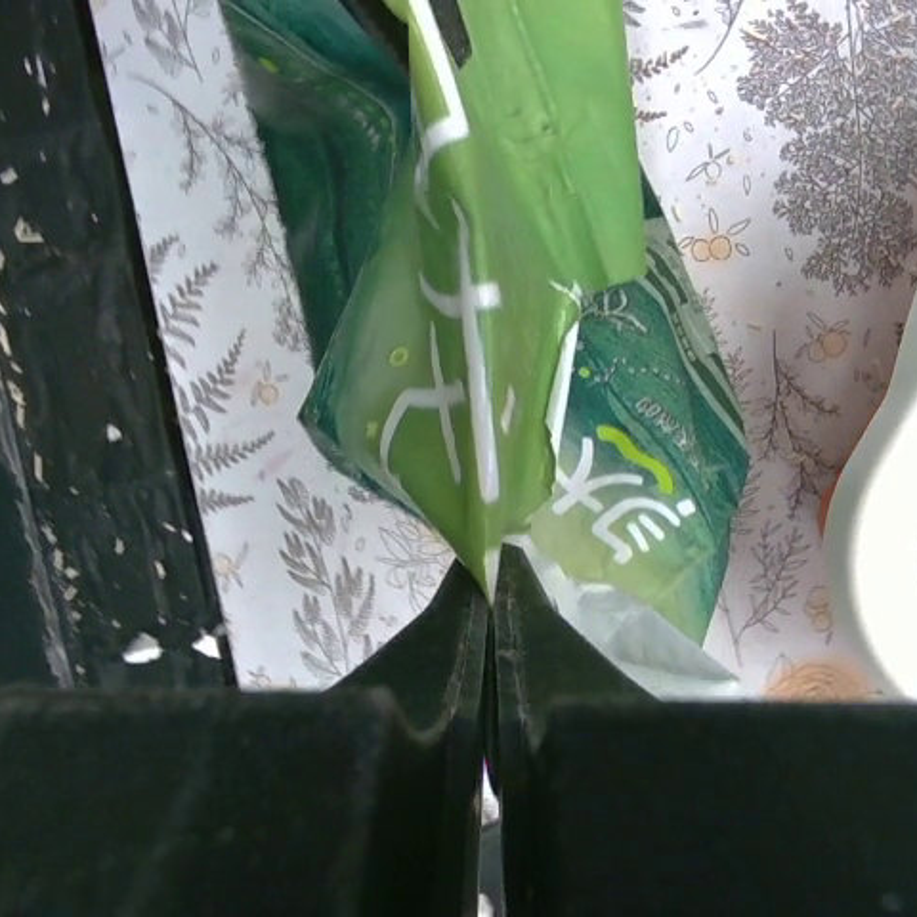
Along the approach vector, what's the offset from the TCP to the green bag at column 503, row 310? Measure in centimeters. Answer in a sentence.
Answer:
Depth-wise, along the approach, the green bag lies in front of the fingers by 1.0 centimetres.
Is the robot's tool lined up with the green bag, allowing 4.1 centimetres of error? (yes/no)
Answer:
No.
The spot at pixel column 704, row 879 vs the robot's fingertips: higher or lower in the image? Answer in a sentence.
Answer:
The spot at pixel column 704, row 879 is lower in the image.
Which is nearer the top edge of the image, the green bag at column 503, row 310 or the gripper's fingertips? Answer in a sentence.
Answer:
The green bag at column 503, row 310 is nearer the top of the image than the gripper's fingertips.
